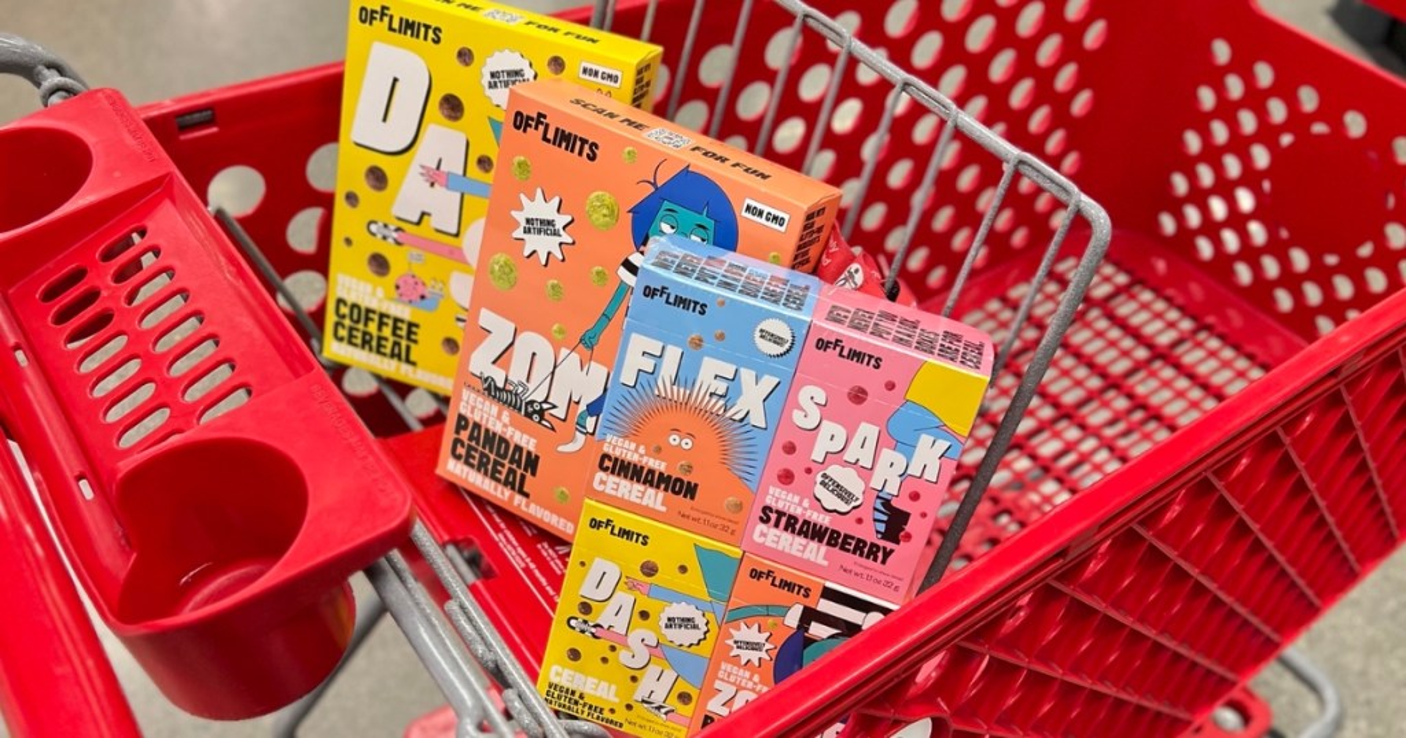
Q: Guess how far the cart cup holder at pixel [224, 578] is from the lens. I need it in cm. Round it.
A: approximately 98 centimetres
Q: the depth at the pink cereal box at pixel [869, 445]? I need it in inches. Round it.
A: approximately 40 inches
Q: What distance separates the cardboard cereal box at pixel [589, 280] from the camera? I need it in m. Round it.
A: approximately 1.10 metres
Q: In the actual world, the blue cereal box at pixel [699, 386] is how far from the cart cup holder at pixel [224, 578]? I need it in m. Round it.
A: approximately 0.26 metres
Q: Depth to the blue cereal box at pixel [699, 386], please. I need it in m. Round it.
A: approximately 1.01 metres
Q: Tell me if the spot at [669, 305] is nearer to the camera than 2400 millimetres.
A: yes
